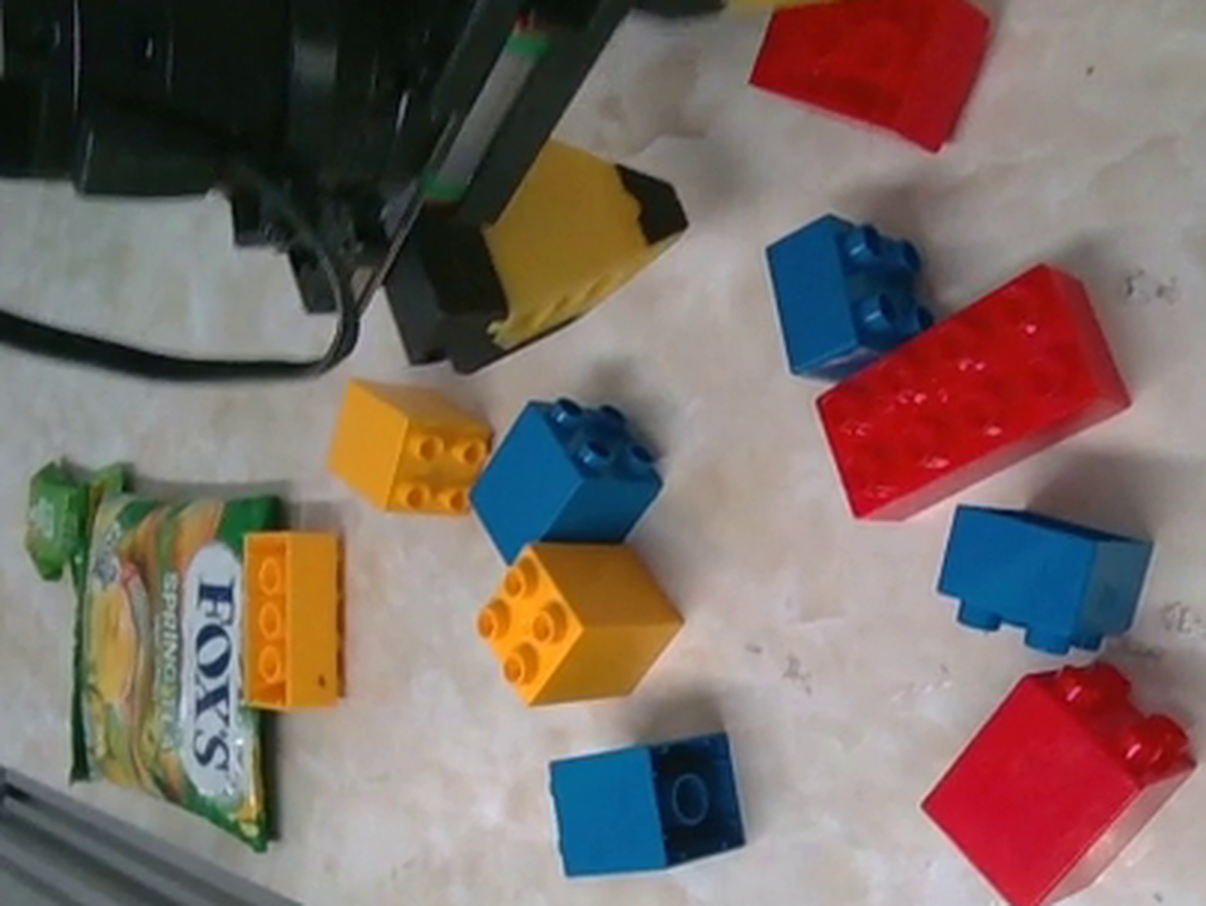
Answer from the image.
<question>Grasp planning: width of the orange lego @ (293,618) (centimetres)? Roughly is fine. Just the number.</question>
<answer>4</answer>
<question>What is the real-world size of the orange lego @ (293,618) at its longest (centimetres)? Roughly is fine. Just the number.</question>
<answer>6</answer>
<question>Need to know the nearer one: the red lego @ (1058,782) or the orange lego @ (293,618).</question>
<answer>red lego</answer>
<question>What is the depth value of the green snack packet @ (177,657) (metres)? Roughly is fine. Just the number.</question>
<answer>0.46</answer>
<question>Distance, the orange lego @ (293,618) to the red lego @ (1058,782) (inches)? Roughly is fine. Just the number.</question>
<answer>12</answer>
